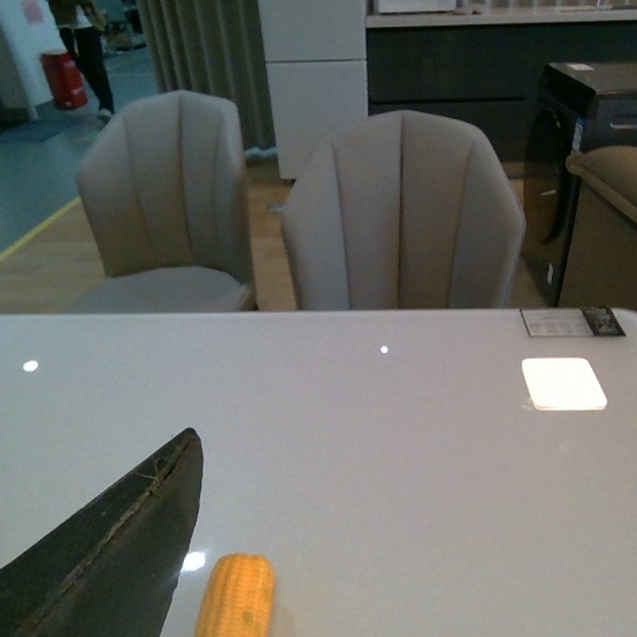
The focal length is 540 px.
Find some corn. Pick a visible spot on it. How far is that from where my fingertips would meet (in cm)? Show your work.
Where the fingertips would meet: pixel (421, 452), depth ≈ 10.0 cm
Corn: pixel (233, 601), depth ≈ 38.3 cm
Forward = object depth − fingertip depth = 38.3 − 10.0 = 28.3 cm
Right of the fingertips ≈ -11.2 cm
Down from the fingertips ≈ 17.1 cm
Total distance = √(forward² + right² + down²) = √(28.3² + (-11.2)² + 17.1²) = 34.9 cm
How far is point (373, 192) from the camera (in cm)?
101.9
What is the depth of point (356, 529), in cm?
50.3
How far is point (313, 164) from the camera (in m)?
0.995
